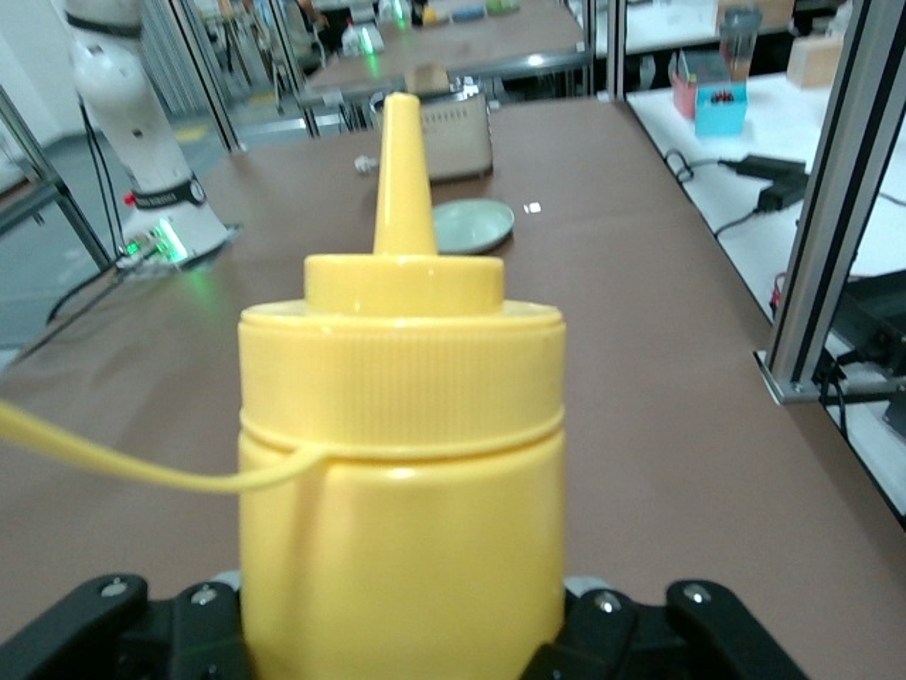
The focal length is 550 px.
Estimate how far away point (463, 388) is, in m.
0.079
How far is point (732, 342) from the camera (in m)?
0.691
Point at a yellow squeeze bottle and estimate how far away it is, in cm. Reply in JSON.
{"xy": [406, 558], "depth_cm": 7.9}
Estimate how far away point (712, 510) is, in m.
0.513
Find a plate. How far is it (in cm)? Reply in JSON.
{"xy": [473, 225], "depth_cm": 101.7}
